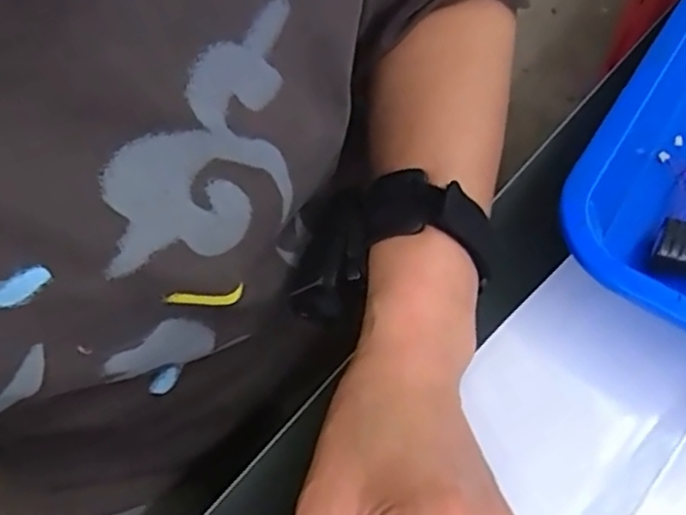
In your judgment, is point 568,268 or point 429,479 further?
point 568,268

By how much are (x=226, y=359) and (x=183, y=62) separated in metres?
0.257

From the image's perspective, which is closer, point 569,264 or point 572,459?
point 572,459

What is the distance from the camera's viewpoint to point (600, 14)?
1.473 meters

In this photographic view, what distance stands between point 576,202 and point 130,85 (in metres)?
0.190

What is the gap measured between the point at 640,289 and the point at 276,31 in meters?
0.179

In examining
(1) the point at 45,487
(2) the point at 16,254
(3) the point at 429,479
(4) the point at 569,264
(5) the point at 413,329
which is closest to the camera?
(3) the point at 429,479

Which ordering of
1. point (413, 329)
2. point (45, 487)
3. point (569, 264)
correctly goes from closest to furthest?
1. point (413, 329)
2. point (569, 264)
3. point (45, 487)

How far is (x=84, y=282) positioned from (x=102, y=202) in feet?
0.112

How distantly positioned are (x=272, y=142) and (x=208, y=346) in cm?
11.9

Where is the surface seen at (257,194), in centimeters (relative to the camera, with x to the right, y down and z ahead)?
(-3.5, -2.6, 27.7)

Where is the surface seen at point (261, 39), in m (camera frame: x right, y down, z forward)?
(-0.030, -0.081, 0.250)

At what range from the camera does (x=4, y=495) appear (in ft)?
1.359

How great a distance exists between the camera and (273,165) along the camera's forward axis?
0.901ft

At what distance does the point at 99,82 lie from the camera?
0.706ft

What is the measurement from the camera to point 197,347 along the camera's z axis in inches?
13.07

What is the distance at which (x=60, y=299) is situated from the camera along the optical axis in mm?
258

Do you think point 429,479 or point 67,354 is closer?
point 429,479

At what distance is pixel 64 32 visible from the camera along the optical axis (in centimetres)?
20.1

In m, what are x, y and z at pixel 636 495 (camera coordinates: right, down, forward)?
(0.123, 0.100, 0.275)

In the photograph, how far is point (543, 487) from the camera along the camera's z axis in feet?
0.913

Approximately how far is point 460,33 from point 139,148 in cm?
17.9

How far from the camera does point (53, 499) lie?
42.0cm
